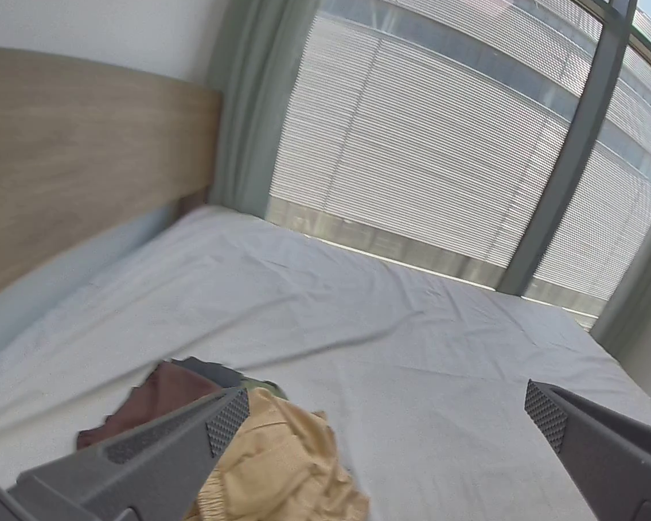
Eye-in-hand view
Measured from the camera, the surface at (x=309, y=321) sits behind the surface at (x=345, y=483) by 384 mm.
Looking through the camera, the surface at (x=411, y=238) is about 1422 mm away.
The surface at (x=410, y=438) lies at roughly 511 mm from the camera.
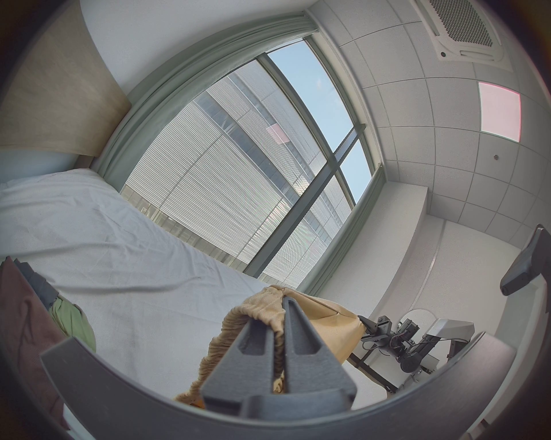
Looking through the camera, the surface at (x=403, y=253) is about 1624 mm away.
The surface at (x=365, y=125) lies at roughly 1847 mm from the camera.
